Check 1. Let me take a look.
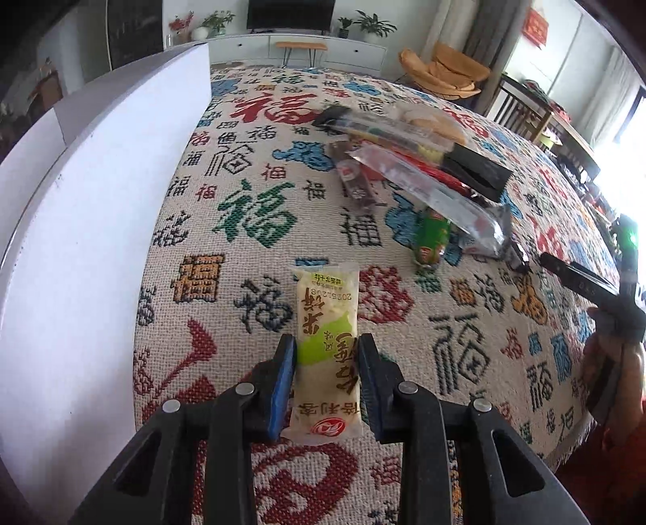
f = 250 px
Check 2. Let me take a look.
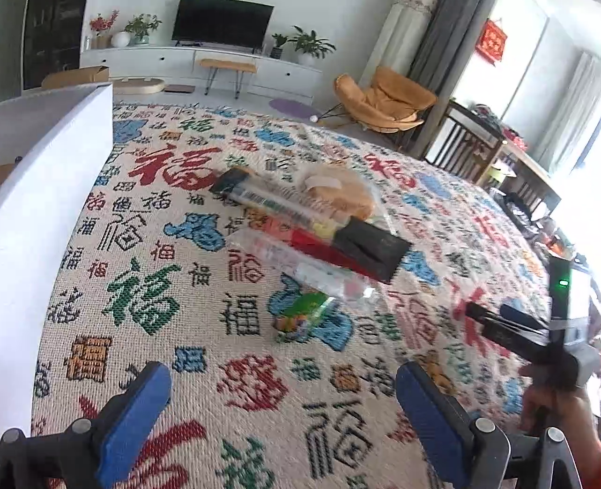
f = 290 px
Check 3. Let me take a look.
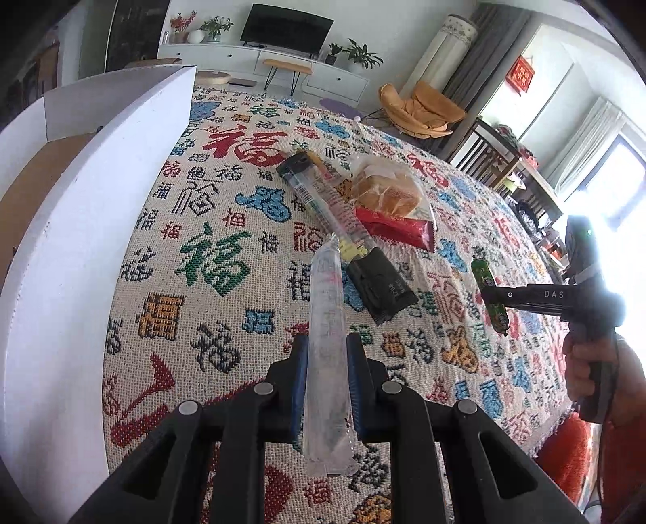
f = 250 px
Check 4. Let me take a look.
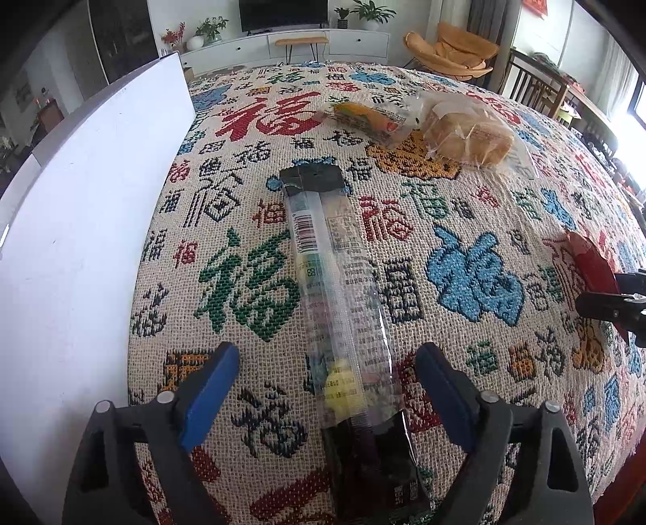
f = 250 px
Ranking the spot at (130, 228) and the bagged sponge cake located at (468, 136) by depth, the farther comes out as the bagged sponge cake located at (468, 136).
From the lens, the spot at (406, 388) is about 10.8 cm away.
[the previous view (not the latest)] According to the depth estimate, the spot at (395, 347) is 20.7 cm from the camera.
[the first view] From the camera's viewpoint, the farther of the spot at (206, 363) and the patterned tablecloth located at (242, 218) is the patterned tablecloth located at (242, 218).
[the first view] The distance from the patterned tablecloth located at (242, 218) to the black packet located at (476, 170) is 19.7 cm.
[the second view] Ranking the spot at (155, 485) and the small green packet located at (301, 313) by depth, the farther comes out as the small green packet located at (301, 313).
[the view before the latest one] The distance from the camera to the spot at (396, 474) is 4.4 cm.
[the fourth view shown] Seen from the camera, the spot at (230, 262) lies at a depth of 13.9 cm.
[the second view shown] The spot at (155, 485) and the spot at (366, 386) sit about 16.7 cm from each other.
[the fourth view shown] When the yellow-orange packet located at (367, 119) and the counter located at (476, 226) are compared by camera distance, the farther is the yellow-orange packet.
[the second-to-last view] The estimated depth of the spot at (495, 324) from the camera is 23.6 cm.
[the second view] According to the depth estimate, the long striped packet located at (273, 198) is 28.2 cm from the camera.
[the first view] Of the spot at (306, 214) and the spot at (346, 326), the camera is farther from the spot at (306, 214).
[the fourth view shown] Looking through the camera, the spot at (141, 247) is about 14.1 cm away.
